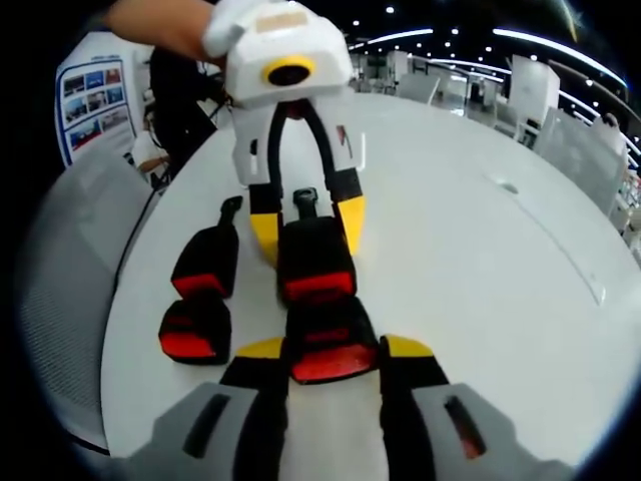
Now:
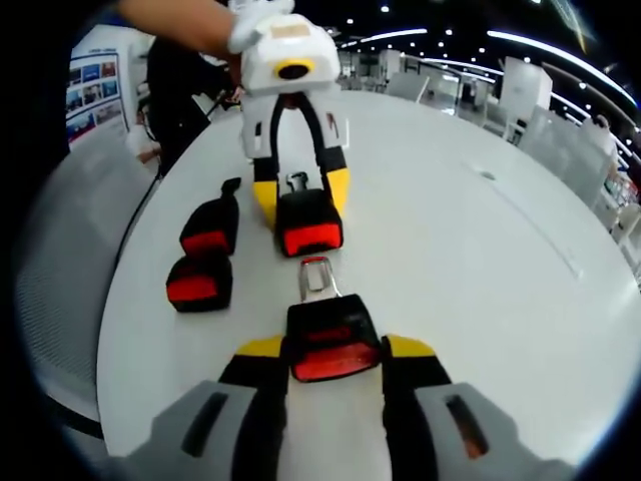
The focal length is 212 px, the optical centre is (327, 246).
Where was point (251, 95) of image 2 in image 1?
[242, 107]
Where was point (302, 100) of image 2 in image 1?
[307, 109]
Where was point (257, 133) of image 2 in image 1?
[253, 153]
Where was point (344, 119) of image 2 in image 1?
[358, 133]
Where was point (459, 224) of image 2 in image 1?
[485, 254]
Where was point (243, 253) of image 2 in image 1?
[243, 293]
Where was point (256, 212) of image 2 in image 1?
[257, 247]
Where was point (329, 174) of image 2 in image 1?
[340, 204]
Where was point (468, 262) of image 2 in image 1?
[494, 301]
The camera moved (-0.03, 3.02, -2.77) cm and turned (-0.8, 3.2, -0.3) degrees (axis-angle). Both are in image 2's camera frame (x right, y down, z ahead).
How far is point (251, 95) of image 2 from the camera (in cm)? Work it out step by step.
Match in image 1: (242, 107)
Lens distortion: too large to triangulate
Estimated depth ≈ 13.4 cm
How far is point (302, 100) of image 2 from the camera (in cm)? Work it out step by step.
Match in image 1: (307, 109)
Lens distortion: too large to triangulate
Estimated depth ≈ 15.6 cm
